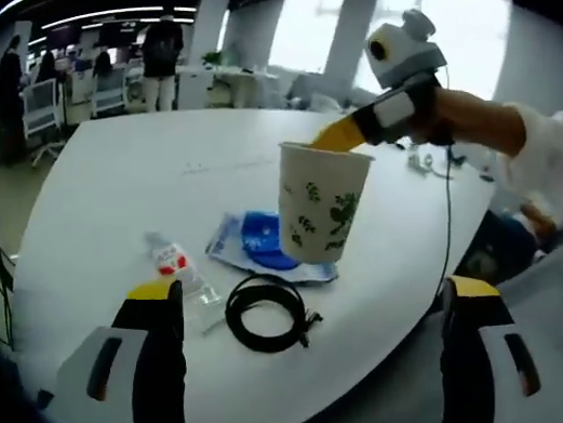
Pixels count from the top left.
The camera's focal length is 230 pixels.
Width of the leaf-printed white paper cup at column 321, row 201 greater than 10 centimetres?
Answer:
No.
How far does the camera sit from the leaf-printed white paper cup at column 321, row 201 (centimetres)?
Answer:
Approximately 14.6 centimetres.
